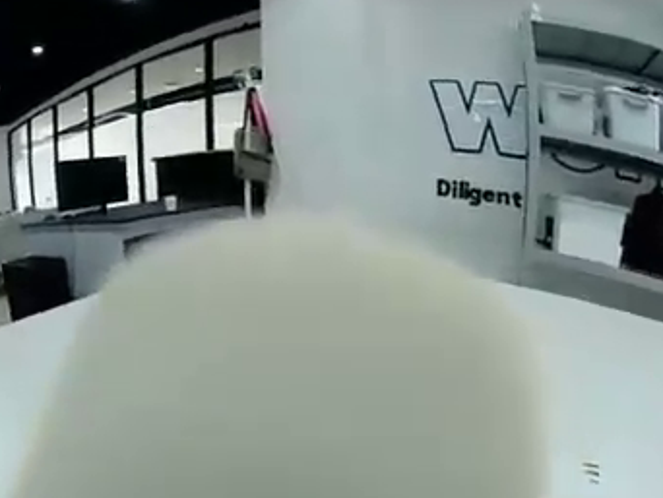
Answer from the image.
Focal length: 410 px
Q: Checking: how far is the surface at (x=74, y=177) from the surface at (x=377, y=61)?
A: That's roughly 6.5ft.
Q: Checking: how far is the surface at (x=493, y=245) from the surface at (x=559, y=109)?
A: That's roughly 3.1ft.
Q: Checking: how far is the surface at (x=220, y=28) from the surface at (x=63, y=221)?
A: That's roughly 7.6ft.
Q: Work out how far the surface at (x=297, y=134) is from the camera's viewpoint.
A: It's roughly 8.2ft from the lens.
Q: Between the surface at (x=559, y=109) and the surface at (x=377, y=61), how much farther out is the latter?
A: The gap is 2.5ft.
